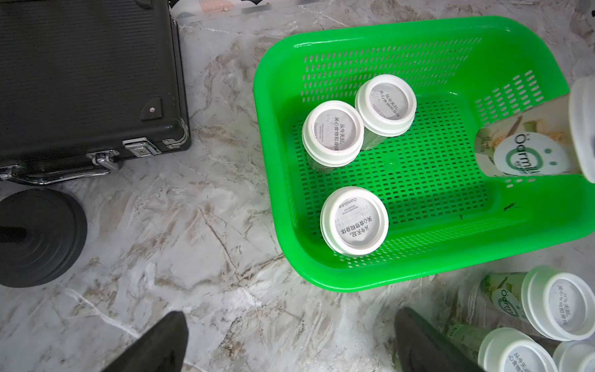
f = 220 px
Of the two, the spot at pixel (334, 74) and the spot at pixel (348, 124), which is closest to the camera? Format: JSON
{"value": "spot at pixel (348, 124)"}
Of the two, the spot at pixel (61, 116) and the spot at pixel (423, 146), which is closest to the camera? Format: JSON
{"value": "spot at pixel (61, 116)"}
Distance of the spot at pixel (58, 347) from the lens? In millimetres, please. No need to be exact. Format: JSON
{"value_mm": 243}
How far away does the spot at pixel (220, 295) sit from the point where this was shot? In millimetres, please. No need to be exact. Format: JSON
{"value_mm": 275}
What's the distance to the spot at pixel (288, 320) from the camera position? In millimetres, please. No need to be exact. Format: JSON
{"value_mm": 277}
